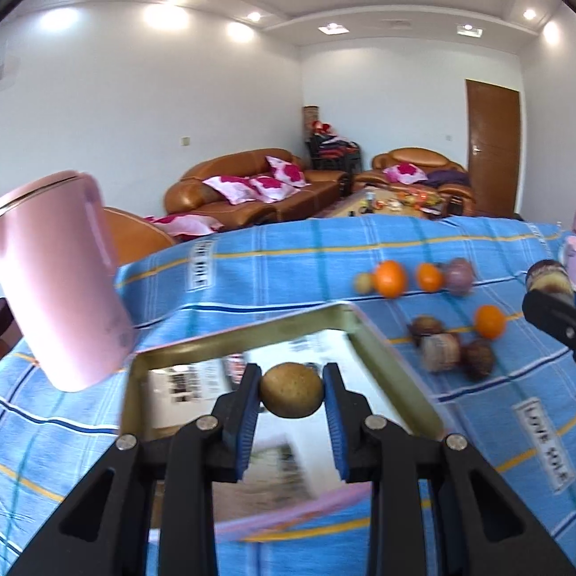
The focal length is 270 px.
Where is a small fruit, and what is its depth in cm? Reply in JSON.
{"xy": [388, 277], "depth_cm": 29.6}
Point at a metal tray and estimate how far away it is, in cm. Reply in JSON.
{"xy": [396, 379], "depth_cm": 18.3}
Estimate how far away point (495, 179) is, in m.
2.831
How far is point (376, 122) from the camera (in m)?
3.279
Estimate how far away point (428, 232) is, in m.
0.356
